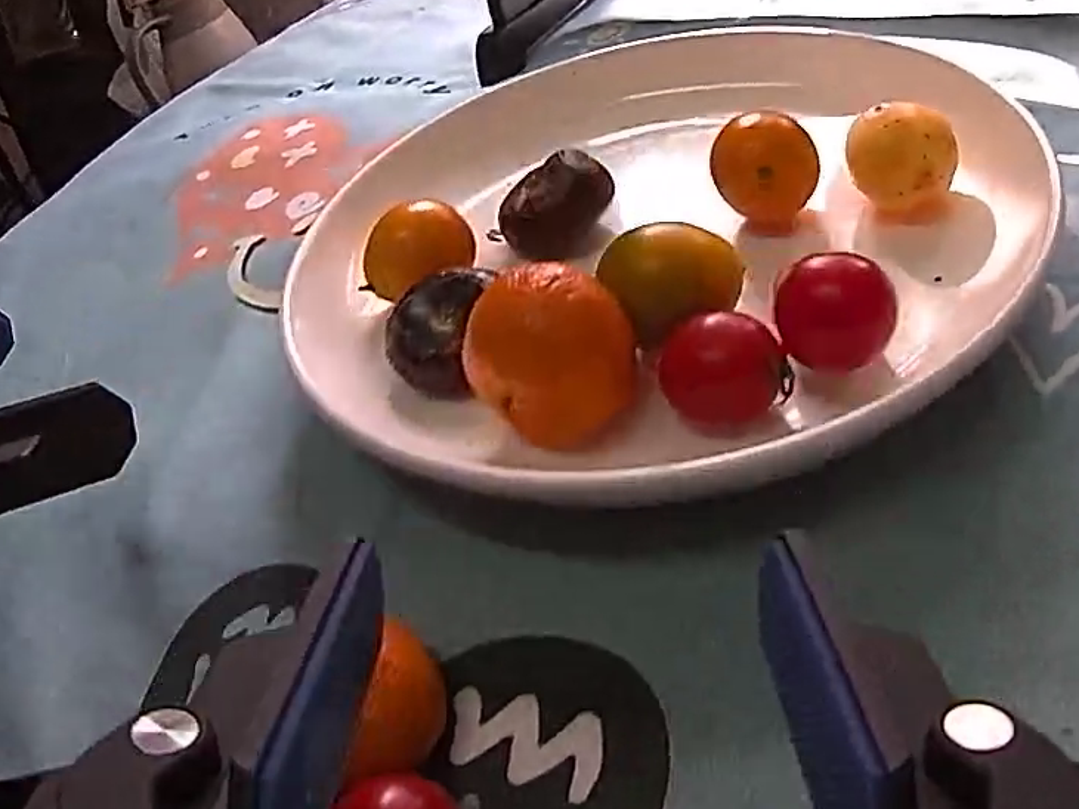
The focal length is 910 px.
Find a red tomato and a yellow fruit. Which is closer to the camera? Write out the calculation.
Red tomato: pixel (838, 303), depth ≈ 22.4 cm
Yellow fruit: pixel (896, 150), depth ≈ 27.1 cm
Compare the depths: 22.4 < 27.1
Closer to the camera: red tomato
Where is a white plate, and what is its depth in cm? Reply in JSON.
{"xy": [649, 104], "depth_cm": 37.9}
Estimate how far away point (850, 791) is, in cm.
7.7
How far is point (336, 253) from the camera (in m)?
0.320
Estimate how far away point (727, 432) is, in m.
0.229
